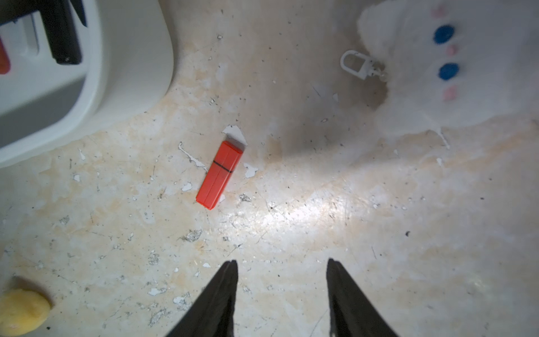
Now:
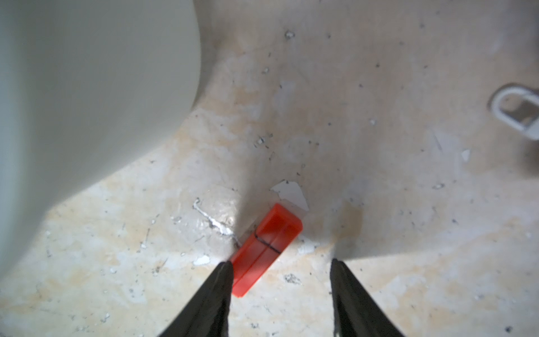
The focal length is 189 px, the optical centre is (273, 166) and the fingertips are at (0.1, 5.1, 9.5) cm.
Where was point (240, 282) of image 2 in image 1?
[208, 197]
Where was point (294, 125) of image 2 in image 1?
[230, 89]
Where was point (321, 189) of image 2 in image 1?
[251, 129]
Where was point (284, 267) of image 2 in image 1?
[238, 189]
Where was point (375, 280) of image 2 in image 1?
[300, 195]
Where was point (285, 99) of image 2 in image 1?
[223, 74]
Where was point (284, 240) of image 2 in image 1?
[231, 162]
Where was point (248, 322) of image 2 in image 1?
[221, 236]
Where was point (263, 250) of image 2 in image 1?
[219, 171]
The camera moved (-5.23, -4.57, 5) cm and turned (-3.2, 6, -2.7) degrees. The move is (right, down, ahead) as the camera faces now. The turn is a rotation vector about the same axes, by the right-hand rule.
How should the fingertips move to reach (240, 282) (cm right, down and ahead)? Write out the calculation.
Same point in image 1: (208, 197)
Lens distortion: small
Corrected for the turn = (208, 197) rotated by (3.2, -6, 2.7) degrees = (184, 184)
Parallax in y = 184 - 282 = -98 px
Pixels from centre = 184 - 166 = 18 px
Depth = (focal length · move down - pixels from centre · move ahead) / parallax = (189 · (-4.57) - 18 · 5) / (-98) = (-863.73 - 90) / (-98) = -953.73 / (-98) = 9.7 cm
Right of the camera ≈ -1.7 cm
Down from the camera ≈ 5.6 cm
Offset = (right, down, depth) - fingertips = (-1.7, 5.6, 9.7) - (0.1, 5.1, 9.5) = (-1.8, 0.5, 0.2) cm
If I closed now, would that point be between the fingertips? yes
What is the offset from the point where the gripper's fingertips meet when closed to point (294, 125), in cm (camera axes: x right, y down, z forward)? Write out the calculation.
Same point in image 1: (230, 89)
Lens distortion: small
Corrected for the turn = (230, 89) rotated by (3.2, -6, 2.7) degrees = (211, 71)
Parallax in x = 211 - 294 = -83 px
Pixels from centre = 211 - 273 = -62 px
Depth = (focal length · move right - pixels from centre · move ahead) / parallax = (189 · (-5.23) - (-62) · 5) / (-83) = (-988.47 - (-310)) / (-83) = -678.47 / (-83) = 8.2 cm
Right of the camera ≈ 0.9 cm
Down from the camera ≈ -1.6 cm
Offset = (right, down, depth) - fingertips = (0.9, -1.6, 8.2) - (0.1, 5.1, 9.5) = (0.8, -6.7, -1.3) cm
If I closed now, would that point be between the fingertips? no
